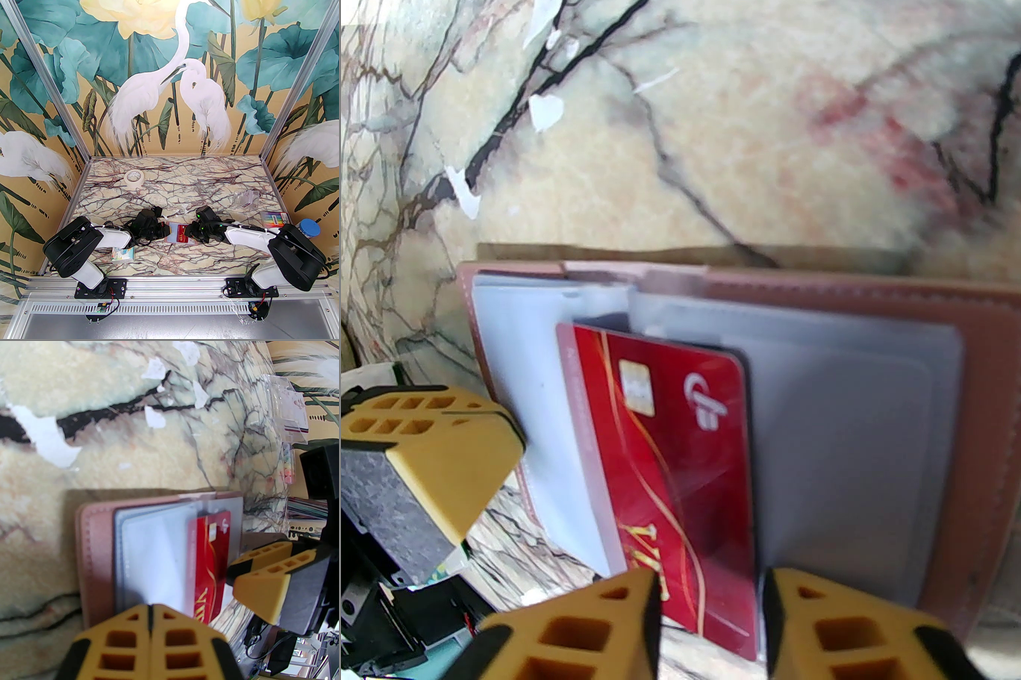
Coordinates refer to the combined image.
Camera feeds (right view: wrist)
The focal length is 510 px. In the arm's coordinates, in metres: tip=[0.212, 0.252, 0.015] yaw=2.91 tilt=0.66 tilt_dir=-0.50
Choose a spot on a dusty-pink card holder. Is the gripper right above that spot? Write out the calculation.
Dusty-pink card holder: at (1002, 392)
Going straight down, the gripper lands at: (745, 535)
Gap right in the picture ≈ 0.039 m
Gap up in the picture ≈ 0.042 m
Picture right, in the arm's axes = (cos(yaw), sin(yaw)) = (cos(2.91), sin(2.91)) = (-0.973, 0.230)
Picture up, in the arm's axes = (-sin(yaw), cos(yaw)) = (-0.230, -0.973)
Move = gap right × picture right + gap up × picture up = 0.039 × (-0.973, 0.230) + 0.042 × (-0.230, -0.973) = (-0.048, -0.032) m
Goal = tip + move = (0.212, 0.252) + (-0.048, -0.032) = (0.164, 0.220) m
Distance to move = √((-0.048)² + (-0.032)²) = 0.058 m
Lined up (within 0.02 m)? 0.058 ≥ 0.02, so no
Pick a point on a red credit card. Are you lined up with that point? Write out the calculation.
Red credit card: at (674, 453)
Going straight down, the gripper lands at: (745, 535)
Gap right in the picture ≈ -0.019 m
Gap up in the picture ≈ 0.014 m
Picture right, in the arm's axes = (cos(yaw), sin(yaw)) = (cos(2.91), sin(2.91)) = (-0.973, 0.230)
Picture up, in the arm's axes = (-sin(yaw), cos(yaw)) = (-0.230, -0.973)
Move = gap right × picture right + gap up × picture up = -0.019 × (-0.973, 0.230) + 0.014 × (-0.230, -0.973) = (0.015, -0.018) m
Goal = tip + move = (0.212, 0.252) + (0.015, -0.018) = (0.227, 0.234) m
Distance to move = √(0.015² + (-0.018)²) = 0.023 m
Lined up (within 0.02 m)? 0.023 ≥ 0.02, so no
